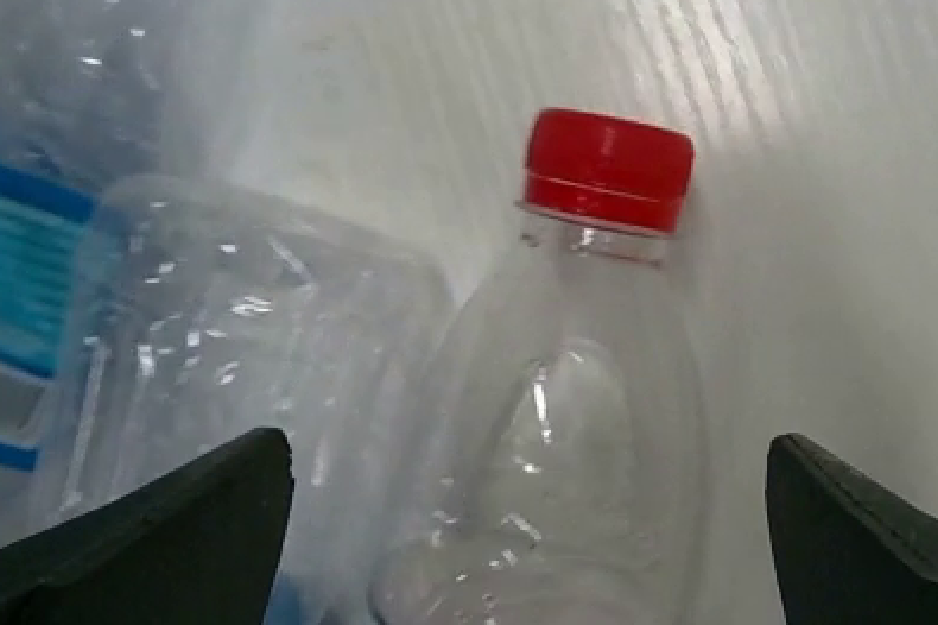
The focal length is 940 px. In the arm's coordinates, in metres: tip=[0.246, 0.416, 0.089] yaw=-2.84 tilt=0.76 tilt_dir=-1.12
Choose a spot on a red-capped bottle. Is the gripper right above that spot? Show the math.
Red-capped bottle: pixel (563, 483)
Spot straight below the gripper: (554, 413)
Offset right in the picture ~ 0.002 m
Offset up in the picture ~ -0.012 m
Picture right, in the arm's axes = (cos(yaw), sin(yaw)) = (cos(-2.84), sin(-2.84)) = (-0.955, -0.297)
Picture up, in the arm's axes = (-sin(yaw), cos(yaw)) = (0.297, -0.955)
Move = offset right * picture right + offset up * picture up = 0.002 * (-0.955, -0.297) + (-0.012) * (0.297, -0.955) = (-0.005, 0.011) m
Target = tip + move = (0.246, 0.416) + (-0.005, 0.011) = (0.241, 0.427) m
Length of the move = sqrt((-0.005)**2 + 0.011**2) = 0.012 m
Lined up (within 0.02 m)? 0.012 < 0.02, so yes
